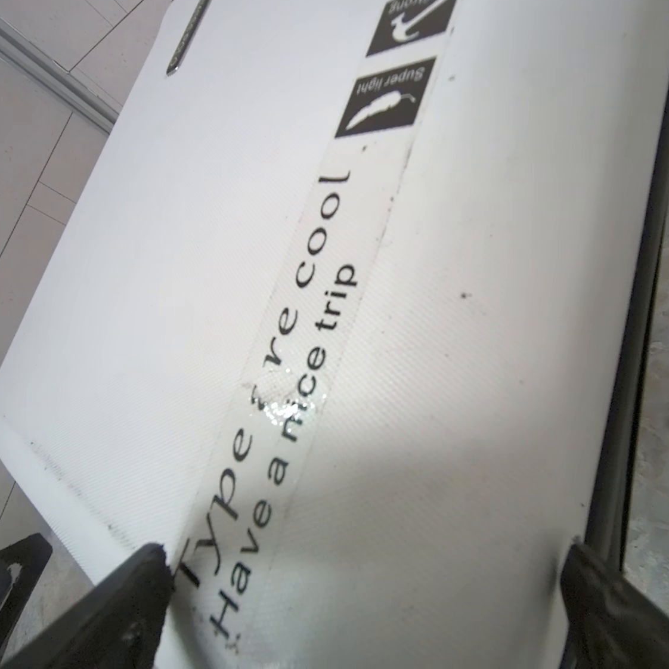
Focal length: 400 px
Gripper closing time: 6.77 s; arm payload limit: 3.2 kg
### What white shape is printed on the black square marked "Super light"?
A chili pepper

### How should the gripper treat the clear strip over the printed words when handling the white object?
Avoid scraping or catching the edges of the strip, so it doesn't peel or tear.

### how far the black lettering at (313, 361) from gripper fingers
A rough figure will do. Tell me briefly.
About 2 inches.

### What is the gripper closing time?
The gripper closing time is 6.77 s.

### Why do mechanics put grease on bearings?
Grease reduces friction and wear so the bearing turns smoothly and lasts longer.

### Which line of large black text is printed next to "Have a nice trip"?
The line ending in "re cool"

